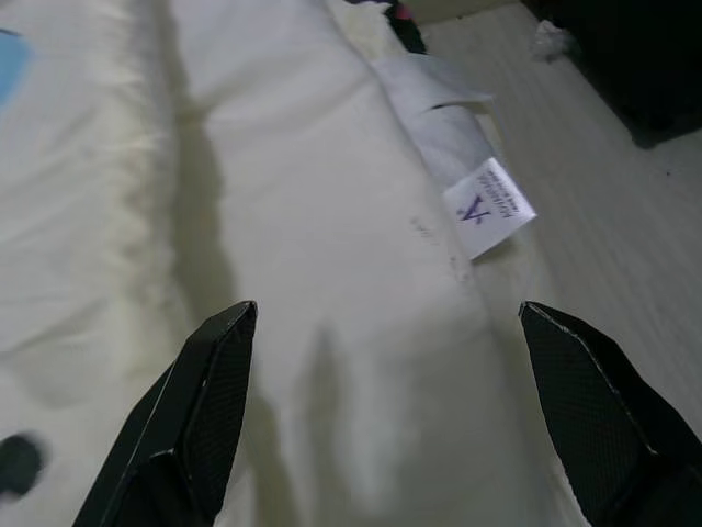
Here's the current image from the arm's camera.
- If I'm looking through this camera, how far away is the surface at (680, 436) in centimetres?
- 6.6 cm
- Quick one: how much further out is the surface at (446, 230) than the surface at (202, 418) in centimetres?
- 14.5 cm
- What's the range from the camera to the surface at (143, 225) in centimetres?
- 15.9 cm
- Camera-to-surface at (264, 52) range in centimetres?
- 27.9 cm
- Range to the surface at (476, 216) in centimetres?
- 22.3 cm
